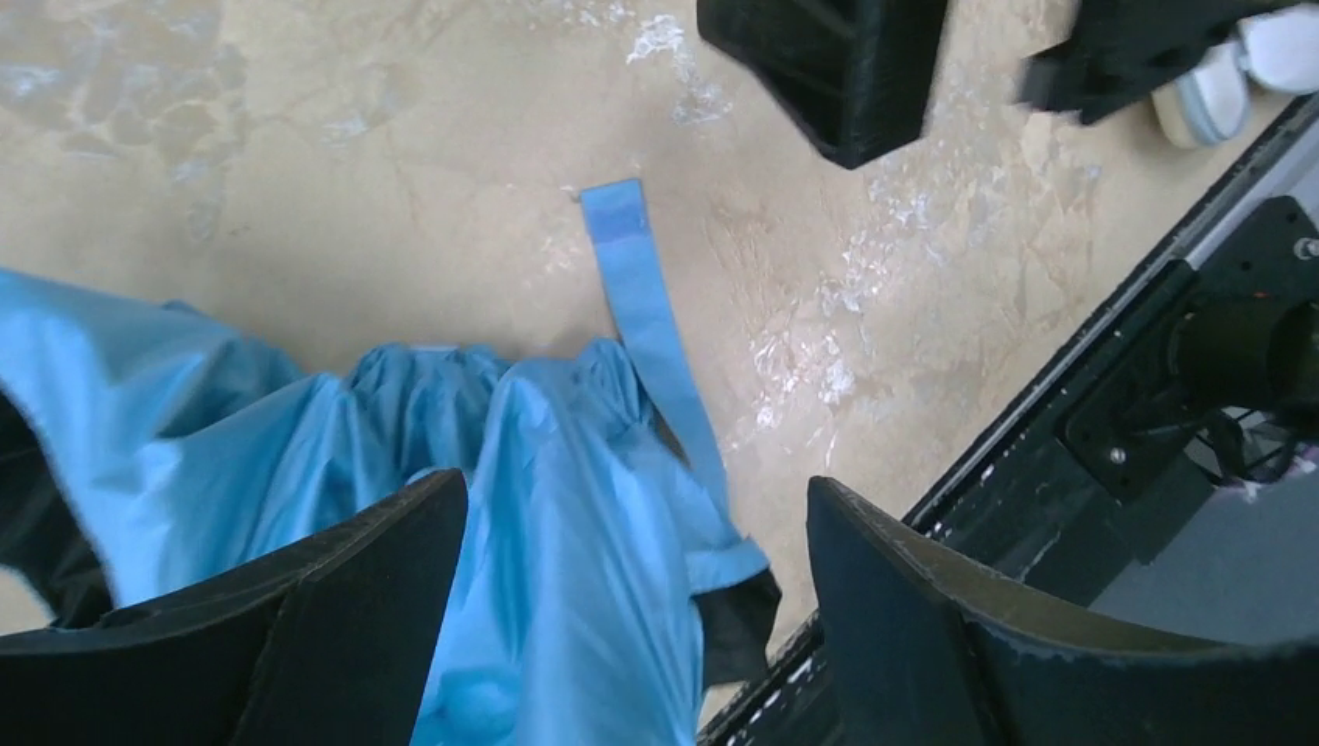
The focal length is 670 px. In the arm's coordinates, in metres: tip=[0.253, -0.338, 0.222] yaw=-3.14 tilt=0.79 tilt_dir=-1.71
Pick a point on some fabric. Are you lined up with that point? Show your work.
Fabric: pixel (216, 451)
Where the gripper would land if it went straight down: (605, 422)
Gap right in the image ≈ -0.122 m
Gap up in the image ≈ -0.004 m
Image right, in the arm's axes = (cos(yaw), sin(yaw)) = (cos(-3.14), sin(-3.14)) = (-1.000, -0.002)
Image up, in the arm's axes = (-sin(yaw), cos(yaw)) = (0.002, -1.000)
Move = gap right × image right + gap up × image up = -0.122 × (-1.000, -0.002) + (-0.004) × (0.002, -1.000) = (0.122, 0.004) m
Goal = tip + move = (0.253, -0.338) + (0.122, 0.004) = (0.375, -0.334) m
Length of the move = √(0.122² + 0.004²) = 0.122 m
Lined up (within 0.02 m)? 0.122 ≥ 0.02, so no
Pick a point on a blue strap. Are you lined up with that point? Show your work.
Blue strap: pixel (612, 202)
Where the gripper would land if it went straight down: (605, 422)
Gap right in the image ≈ 0.008 m
Gap up in the image ≈ 0.100 m
Image right, in the arm's axes = (cos(yaw), sin(yaw)) = (cos(-3.14), sin(-3.14)) = (-1.000, -0.002)
Image up, in the arm's axes = (-sin(yaw), cos(yaw)) = (0.002, -1.000)
Move = gap right × image right + gap up × image up = 0.008 × (-1.000, -0.002) + 0.100 × (0.002, -1.000) = (-0.008, -0.100) m
Goal = tip + move = (0.253, -0.338) + (-0.008, -0.100) = (0.245, -0.438) m
Length of the move = √((-0.008)² + (-0.100)²) = 0.100 m
Lined up (within 0.02 m)? 0.100 ≥ 0.02, so no
